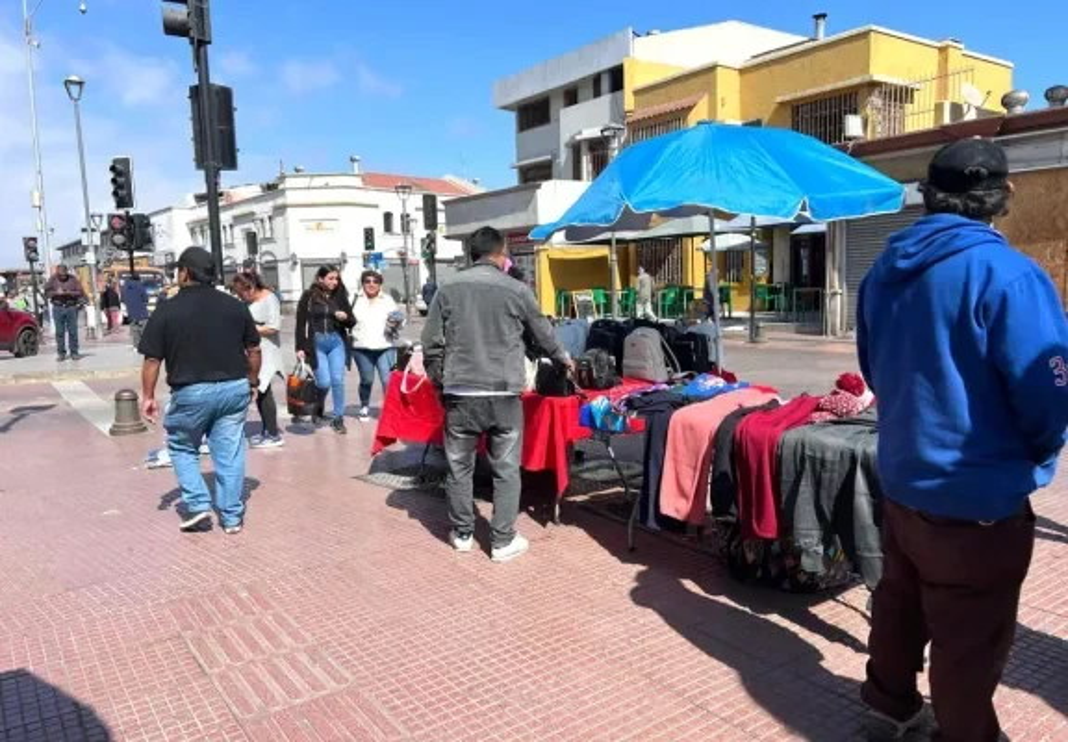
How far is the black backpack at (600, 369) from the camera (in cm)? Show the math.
Edges: (576, 369), (617, 369)
Real span ≈ 26.5 cm
Apparent span = 617 - 576 = 41 px
Focal length ≈ 820 px
Depth = focal length · real span / apparent span = 820 · 26.5 / 41 = 530.0 cm
